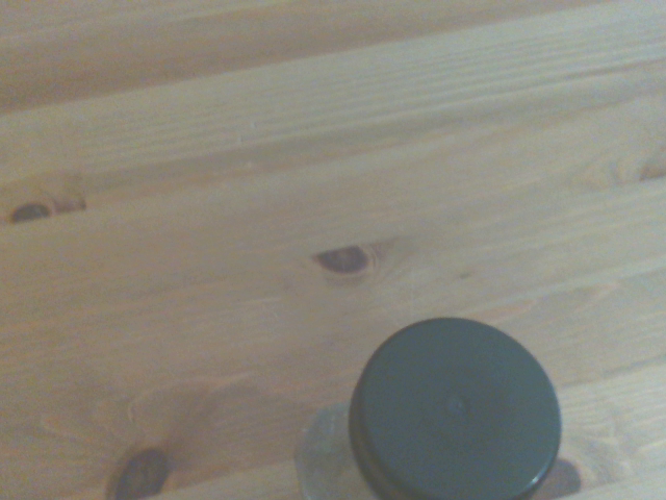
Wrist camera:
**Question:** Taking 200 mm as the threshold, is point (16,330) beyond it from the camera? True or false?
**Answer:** true

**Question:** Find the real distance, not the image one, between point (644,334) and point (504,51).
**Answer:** 169 mm

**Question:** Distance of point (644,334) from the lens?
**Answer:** 319 mm

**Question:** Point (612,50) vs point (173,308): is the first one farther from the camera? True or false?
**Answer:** true

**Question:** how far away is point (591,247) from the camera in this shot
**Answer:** 330 mm

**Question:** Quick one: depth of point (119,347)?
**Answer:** 302 mm

